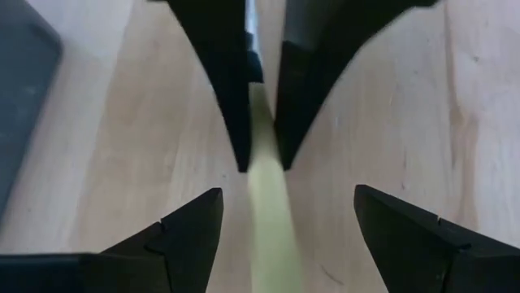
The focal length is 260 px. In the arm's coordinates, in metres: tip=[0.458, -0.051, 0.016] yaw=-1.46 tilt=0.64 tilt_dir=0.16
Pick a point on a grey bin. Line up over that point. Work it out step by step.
Grey bin: pixel (31, 48)
Going straight down, the gripper lands at: (284, 199)
Gap right in the image ≈ -0.131 m
Gap up in the image ≈ 0.075 m
Image right, in the arm's axes = (cos(yaw), sin(yaw)) = (cos(-1.46), sin(-1.46)) = (0.111, -0.994)
Image up, in the arm's axes = (-sin(yaw), cos(yaw)) = (0.994, 0.111)
Move = gap right * image right + gap up * image up = -0.131 * (0.111, -0.994) + 0.075 * (0.994, 0.111) = (0.060, 0.139) m
Target = tip + move = (0.458, -0.051) + (0.060, 0.139) = (0.518, 0.088) m
Length of the move = sqrt(0.060^2 + 0.139^2) = 0.151 m
Already lined up (within 0.02 m)? 0.151 >= 0.02, so no
